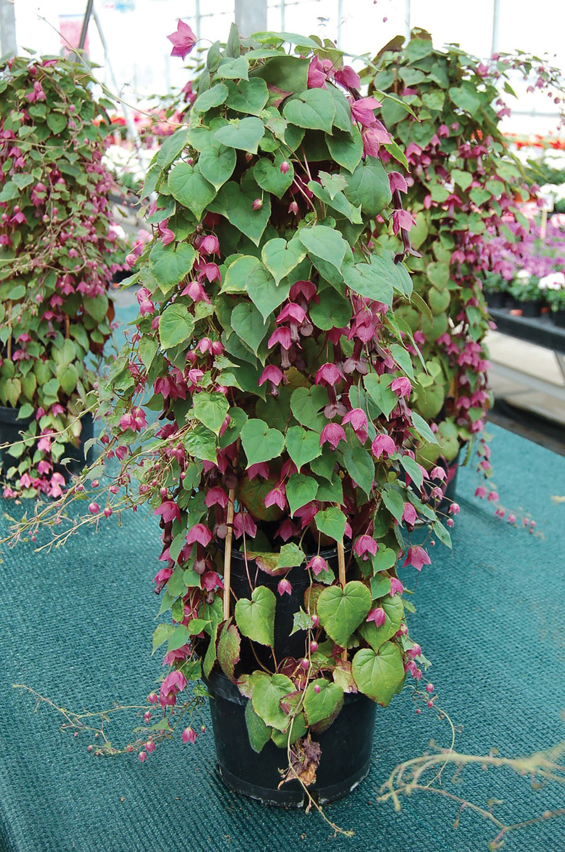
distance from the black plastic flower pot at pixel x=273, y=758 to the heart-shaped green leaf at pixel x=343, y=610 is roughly 0.7 feet
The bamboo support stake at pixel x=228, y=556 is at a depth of 4.5 feet.
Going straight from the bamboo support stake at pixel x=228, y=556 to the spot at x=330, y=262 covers 1.2 feet.
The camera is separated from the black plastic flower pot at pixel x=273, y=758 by 4.6 feet.
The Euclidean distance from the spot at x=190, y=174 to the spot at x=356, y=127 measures 0.6 feet.
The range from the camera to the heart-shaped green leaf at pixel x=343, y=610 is 4.4 feet.
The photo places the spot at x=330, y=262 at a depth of 4.1 feet.
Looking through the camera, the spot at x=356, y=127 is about 4.2 feet away.
